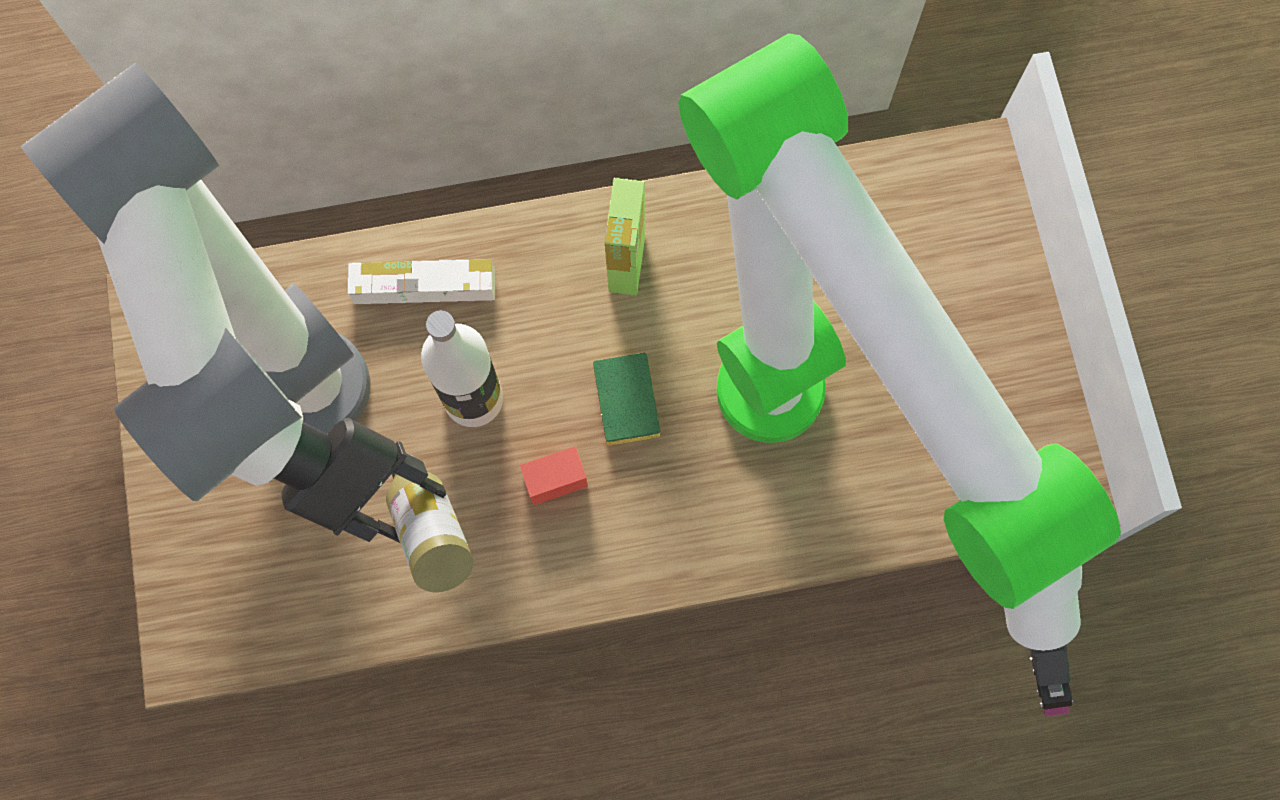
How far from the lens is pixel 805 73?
1.23 metres

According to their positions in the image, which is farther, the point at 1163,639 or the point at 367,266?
the point at 1163,639

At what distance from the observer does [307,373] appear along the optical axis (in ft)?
5.40

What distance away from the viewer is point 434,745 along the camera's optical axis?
2.34 meters

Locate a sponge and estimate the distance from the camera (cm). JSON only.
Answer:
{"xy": [626, 399], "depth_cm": 180.0}

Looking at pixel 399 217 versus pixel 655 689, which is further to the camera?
pixel 399 217

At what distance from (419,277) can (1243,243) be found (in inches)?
60.91

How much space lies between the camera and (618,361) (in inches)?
71.37

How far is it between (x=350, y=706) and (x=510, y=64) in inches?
42.07

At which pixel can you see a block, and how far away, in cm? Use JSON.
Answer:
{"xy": [554, 475], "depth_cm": 174.7}

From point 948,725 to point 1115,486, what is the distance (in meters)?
0.71

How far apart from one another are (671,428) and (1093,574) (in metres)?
0.96

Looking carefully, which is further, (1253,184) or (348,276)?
(1253,184)

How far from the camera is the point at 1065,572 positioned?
4.105 ft

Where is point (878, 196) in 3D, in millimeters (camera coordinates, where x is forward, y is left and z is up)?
(1897, -316, 270)

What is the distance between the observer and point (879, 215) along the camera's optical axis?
125.4 centimetres

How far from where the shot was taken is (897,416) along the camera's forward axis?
181.8 cm

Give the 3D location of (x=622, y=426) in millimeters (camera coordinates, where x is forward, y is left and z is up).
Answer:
(1790, 22, -33)

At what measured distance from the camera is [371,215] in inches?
101.68
